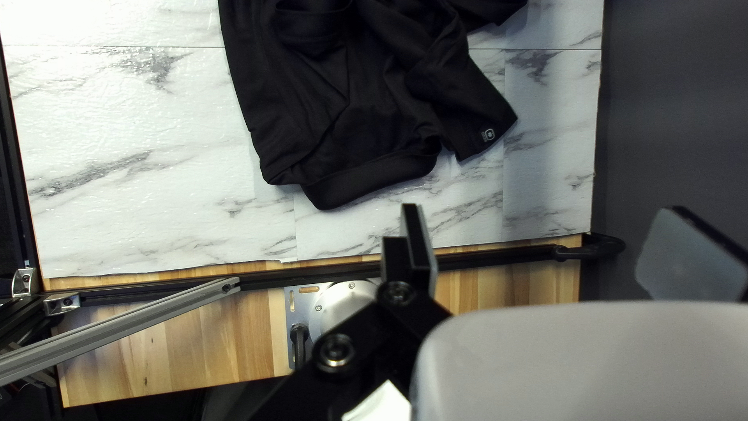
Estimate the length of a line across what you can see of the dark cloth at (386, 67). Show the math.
True size ≈ 30.0 cm
Endpoints: (243, 114), (467, 42)
Apparent size = sqrt((467 - 243)^2 + (114 - 42)^2) = 235 px
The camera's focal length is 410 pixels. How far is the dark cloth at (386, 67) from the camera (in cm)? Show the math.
Distance = focal length * true size / apparent size = 410 * 30.0 / 235 = 52.3 cm
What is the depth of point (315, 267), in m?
0.565
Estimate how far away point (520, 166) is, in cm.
60.6
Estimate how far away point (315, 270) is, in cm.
56.3
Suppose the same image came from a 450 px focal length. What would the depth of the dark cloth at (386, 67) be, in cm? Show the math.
Distance = focal length * true size / apparent size = 450 * 30.0 / 235 = 57.4 cm
